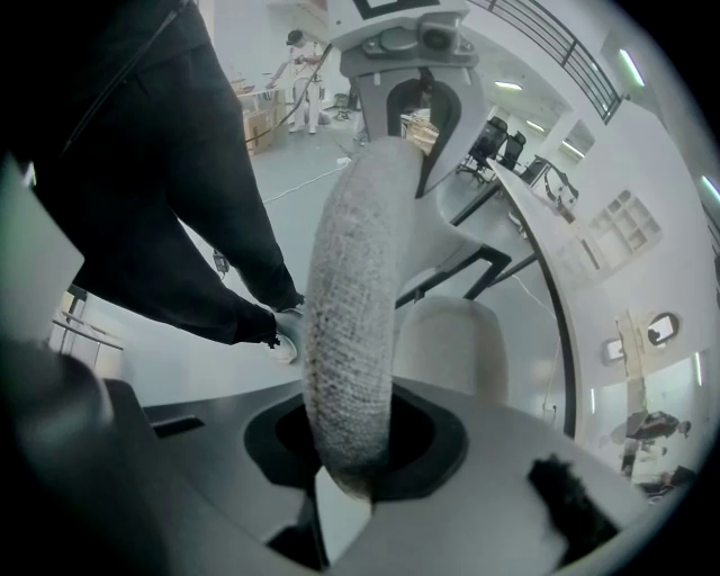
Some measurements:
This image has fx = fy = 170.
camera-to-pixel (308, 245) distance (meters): 1.1
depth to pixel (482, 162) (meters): 2.2
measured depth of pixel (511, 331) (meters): 1.1
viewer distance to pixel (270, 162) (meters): 1.6
